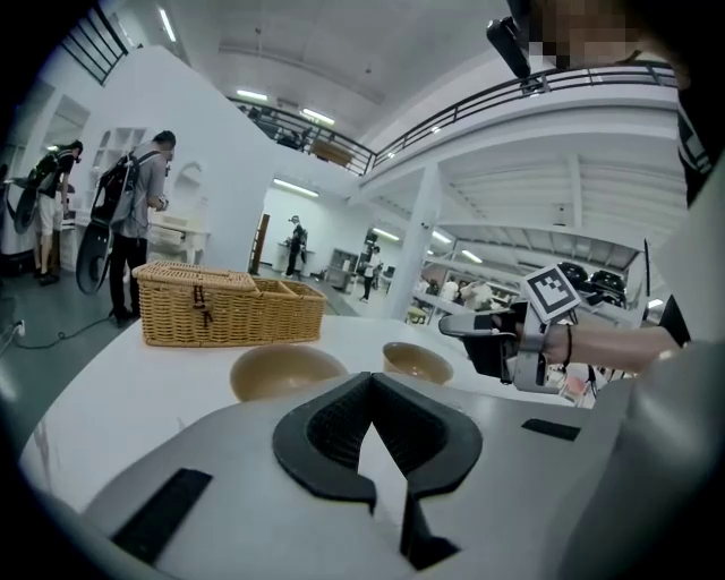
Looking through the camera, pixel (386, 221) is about 5.13m away.
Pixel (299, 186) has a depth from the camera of 3.99m.
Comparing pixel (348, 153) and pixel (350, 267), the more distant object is pixel (350, 267).
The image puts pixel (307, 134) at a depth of 3.18m.
